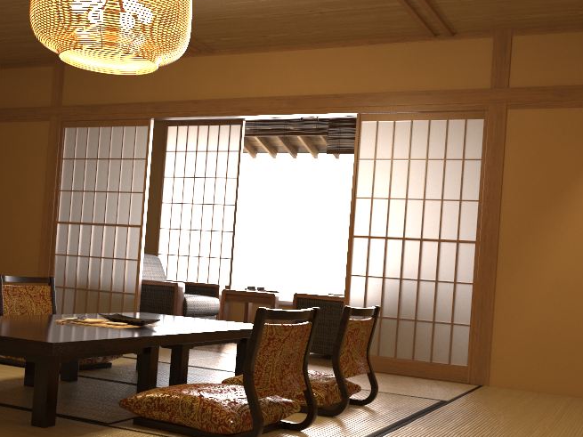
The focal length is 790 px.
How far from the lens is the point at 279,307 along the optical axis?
803 cm

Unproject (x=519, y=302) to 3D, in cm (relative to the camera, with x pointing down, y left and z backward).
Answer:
(58, -157, -545)

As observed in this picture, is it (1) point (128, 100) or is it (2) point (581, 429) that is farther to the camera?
(1) point (128, 100)

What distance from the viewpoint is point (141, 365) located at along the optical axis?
3754mm

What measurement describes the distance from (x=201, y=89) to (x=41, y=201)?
6.32 ft

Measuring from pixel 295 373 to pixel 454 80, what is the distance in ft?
10.4

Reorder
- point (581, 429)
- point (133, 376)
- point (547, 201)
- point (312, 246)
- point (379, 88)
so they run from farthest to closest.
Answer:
point (312, 246)
point (379, 88)
point (547, 201)
point (133, 376)
point (581, 429)

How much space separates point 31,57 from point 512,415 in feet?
17.5

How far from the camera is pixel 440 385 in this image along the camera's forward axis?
209 inches

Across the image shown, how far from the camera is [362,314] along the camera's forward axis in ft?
13.0

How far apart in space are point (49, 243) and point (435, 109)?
3.70 metres

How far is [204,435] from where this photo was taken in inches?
122

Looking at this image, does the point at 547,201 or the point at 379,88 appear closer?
the point at 547,201

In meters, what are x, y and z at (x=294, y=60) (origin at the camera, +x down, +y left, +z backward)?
(-1.26, -0.02, -6.34)

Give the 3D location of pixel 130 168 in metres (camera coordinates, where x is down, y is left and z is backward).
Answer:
(-0.66, 2.15, -10.53)

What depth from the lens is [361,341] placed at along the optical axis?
159 inches

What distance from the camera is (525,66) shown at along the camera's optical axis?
18.3 feet

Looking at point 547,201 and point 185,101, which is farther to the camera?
point 185,101

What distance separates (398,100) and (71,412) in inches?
138

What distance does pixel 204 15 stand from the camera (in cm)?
578

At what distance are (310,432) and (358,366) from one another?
26.7 inches

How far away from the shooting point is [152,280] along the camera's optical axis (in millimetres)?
7129

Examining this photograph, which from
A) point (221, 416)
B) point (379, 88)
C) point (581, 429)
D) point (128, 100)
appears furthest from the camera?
point (128, 100)
